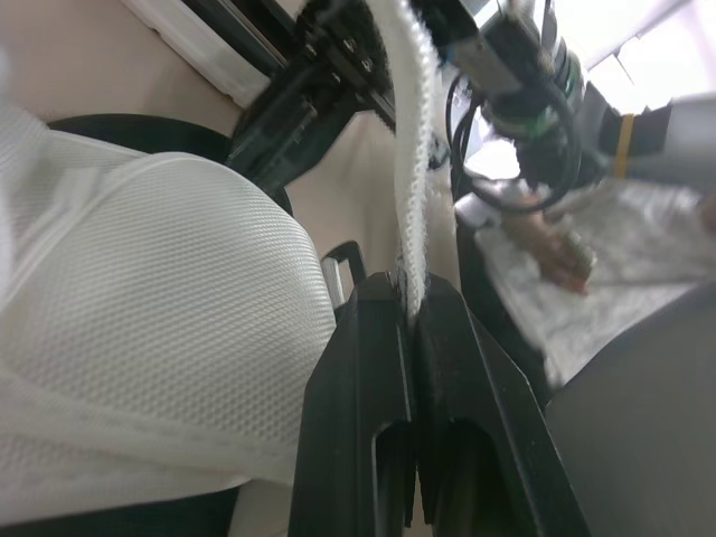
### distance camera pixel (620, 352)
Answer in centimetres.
Its depth is about 31.6 cm.

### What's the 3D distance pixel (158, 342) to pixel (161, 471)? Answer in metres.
0.025 m or so.

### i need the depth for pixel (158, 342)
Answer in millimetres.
It's 81 mm away.

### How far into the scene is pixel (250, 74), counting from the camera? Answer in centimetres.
About 22.3 cm.

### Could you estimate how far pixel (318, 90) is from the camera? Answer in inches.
It's 7.1 in away.

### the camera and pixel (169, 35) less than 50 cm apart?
yes

